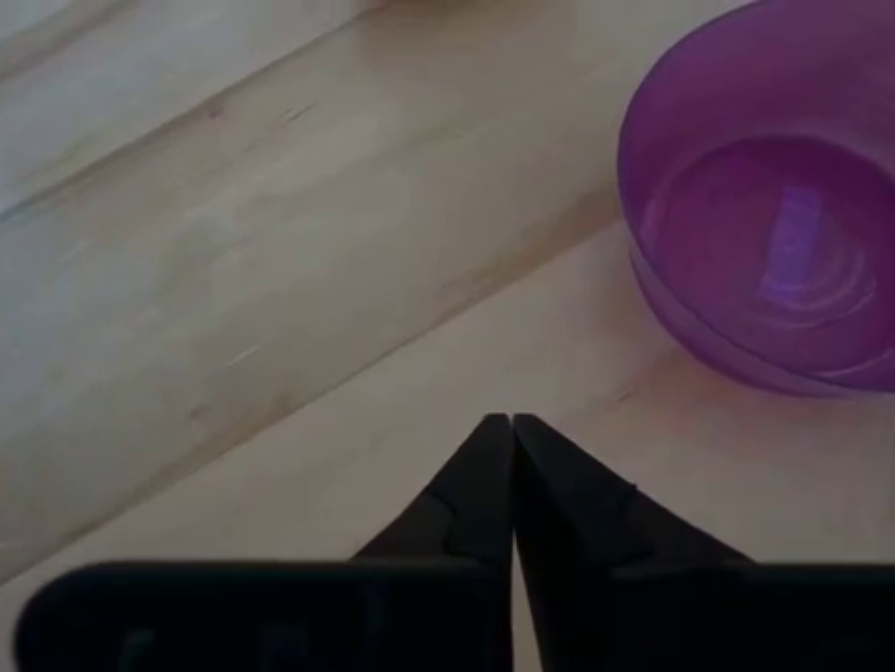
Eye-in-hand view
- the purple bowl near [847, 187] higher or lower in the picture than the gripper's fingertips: higher
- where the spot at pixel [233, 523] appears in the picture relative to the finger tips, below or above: below
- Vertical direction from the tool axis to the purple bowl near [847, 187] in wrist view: up
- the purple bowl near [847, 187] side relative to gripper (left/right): right
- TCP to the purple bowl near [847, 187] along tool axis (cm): 11.7
